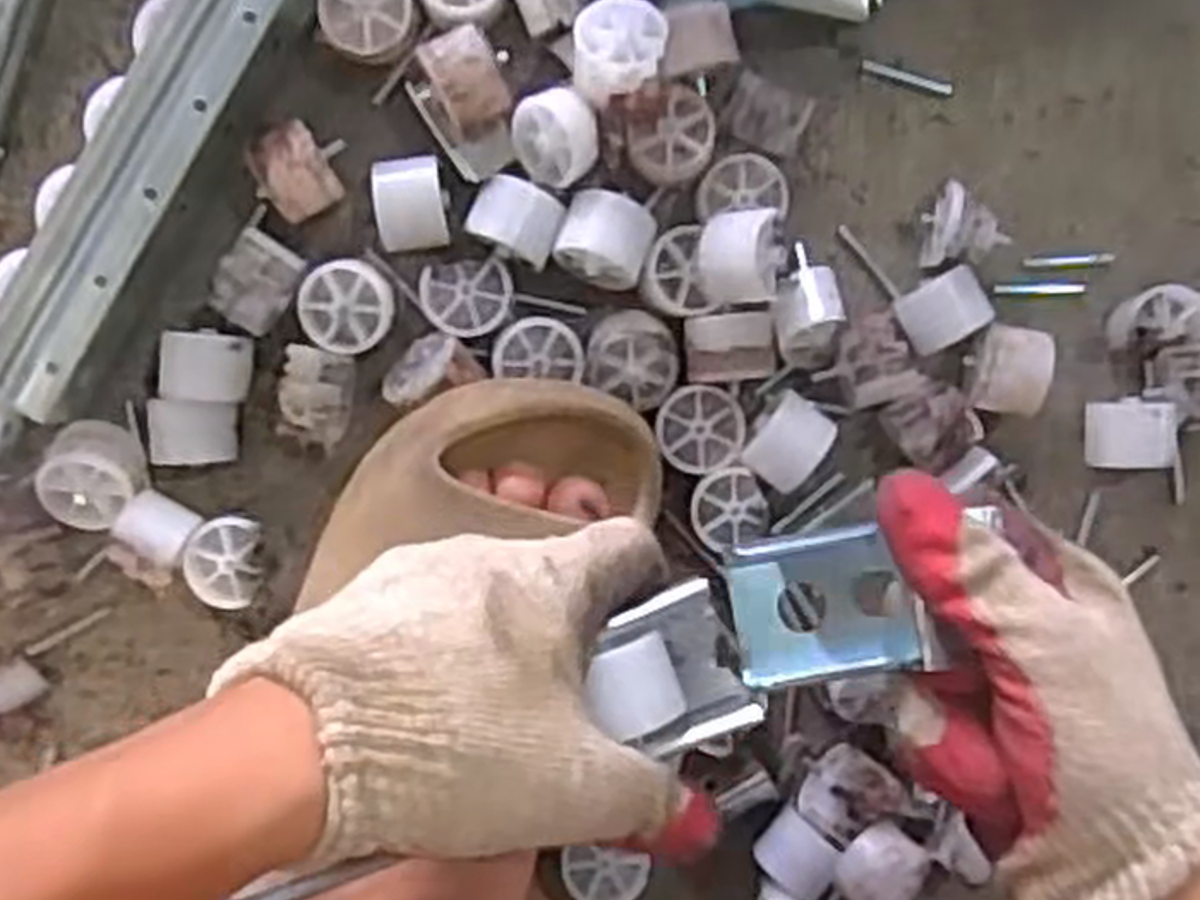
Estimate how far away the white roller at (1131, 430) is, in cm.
54.2
